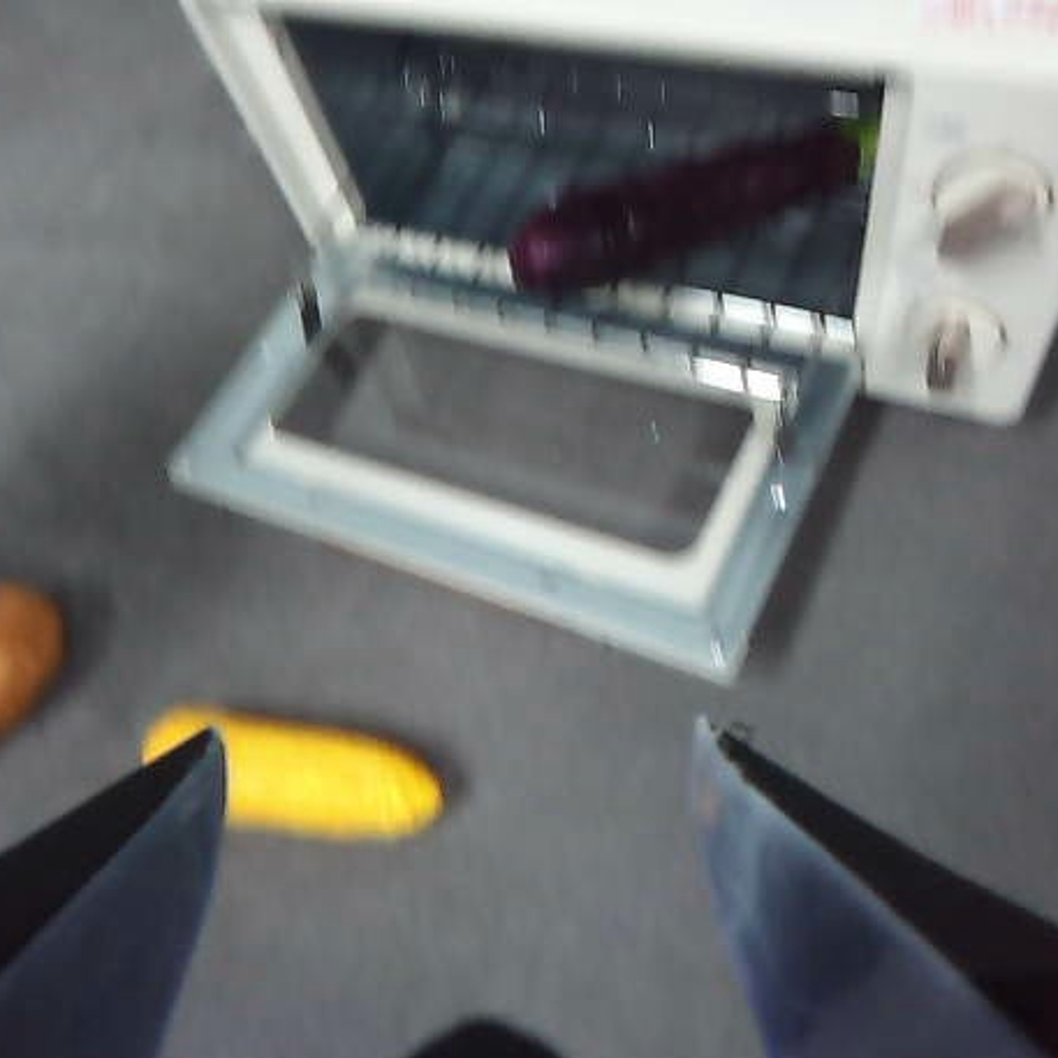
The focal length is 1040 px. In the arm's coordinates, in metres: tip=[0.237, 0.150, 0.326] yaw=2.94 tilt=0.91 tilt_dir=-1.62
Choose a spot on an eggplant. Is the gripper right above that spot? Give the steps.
Eggplant: at (684, 207)
Going straight down, the gripper lands at: (611, 1027)
Error right in the picture ~ 0.054 m
Error up in the picture ~ 0.295 m
Picture right, in the arm's axes = (cos(yaw), sin(yaw)) = (cos(2.94), sin(2.94)) = (-0.980, 0.200)
Picture up, in the arm's axes = (-sin(yaw), cos(yaw)) = (-0.200, -0.980)
Move = error right * picture right + error up * picture up = 0.054 * (-0.980, 0.200) + 0.295 * (-0.200, -0.980) = (-0.112, -0.278) m
New position = tip + move = (0.237, 0.150) + (-0.112, -0.278) = (0.125, -0.128) m
Distance to move = sqrt((-0.112)**2 + (-0.278)**2) = 0.300 m
Lined up (within 0.02 m)? 0.300 >= 0.02, so no
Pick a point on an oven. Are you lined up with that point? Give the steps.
Oven: at (1008, 140)
Going straight down, the gripper lands at: (611, 1027)
Error right in the picture ~ 0.148 m
Error up in the picture ~ 0.232 m
Picture right, in the arm's axes = (cos(yaw), sin(yaw)) = (cos(2.94), sin(2.94)) = (-0.980, 0.200)
Picture up, in the arm's axes = (-sin(yaw), cos(yaw)) = (-0.200, -0.980)
Move = error right * picture right + error up * picture up = 0.148 * (-0.980, 0.200) + 0.232 * (-0.200, -0.980) = (-0.191, -0.198) m
New position = tip + move = (0.237, 0.150) + (-0.191, -0.198) = (0.046, -0.048) m
Distance to move = sqrt((-0.191)**2 + (-0.198)**2) = 0.275 m
Lined up (within 0.02 m)? 0.275 >= 0.02, so no
